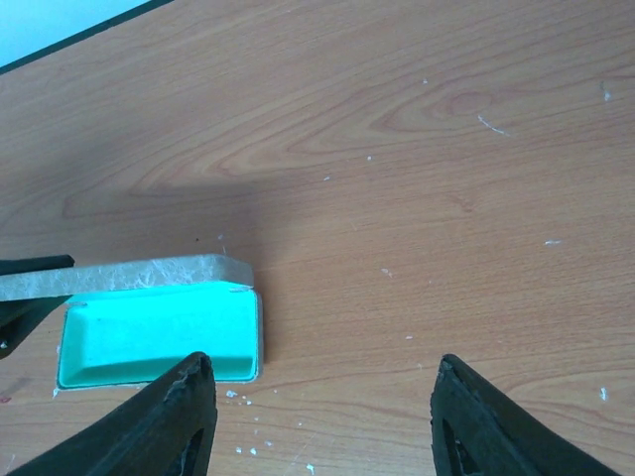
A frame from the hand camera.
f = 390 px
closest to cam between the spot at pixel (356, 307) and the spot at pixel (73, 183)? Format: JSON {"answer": "spot at pixel (356, 307)"}
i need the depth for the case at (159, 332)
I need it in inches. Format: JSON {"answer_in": 12.0}
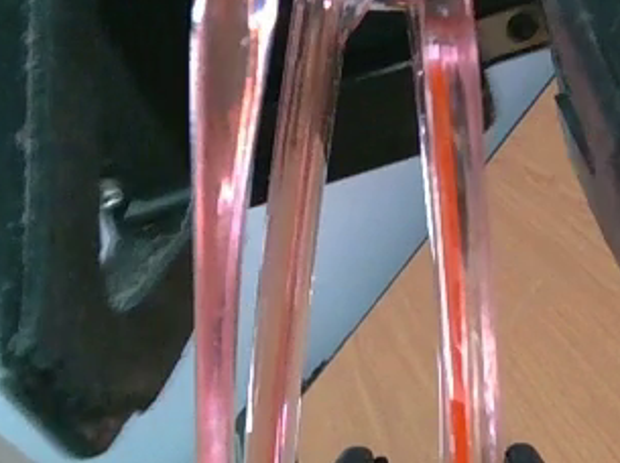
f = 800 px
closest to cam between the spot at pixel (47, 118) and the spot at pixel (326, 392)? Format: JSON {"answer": "spot at pixel (47, 118)"}
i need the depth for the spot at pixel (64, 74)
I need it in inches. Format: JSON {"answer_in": 3.9}
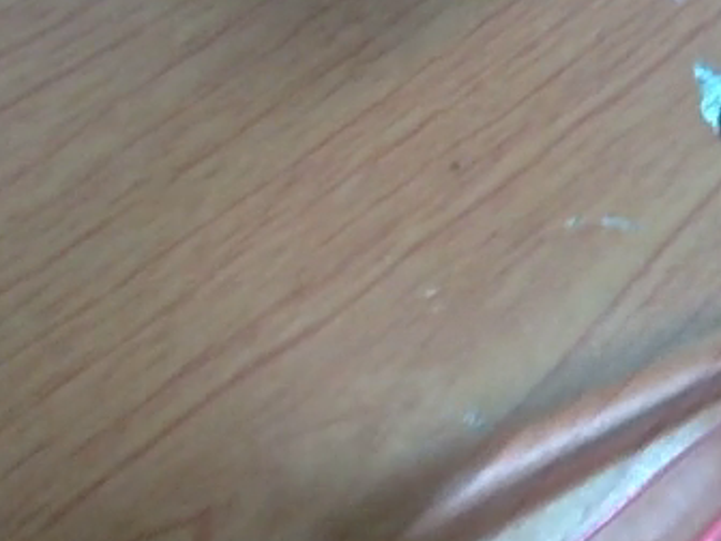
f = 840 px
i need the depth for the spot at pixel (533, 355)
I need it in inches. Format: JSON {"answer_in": 4.6}
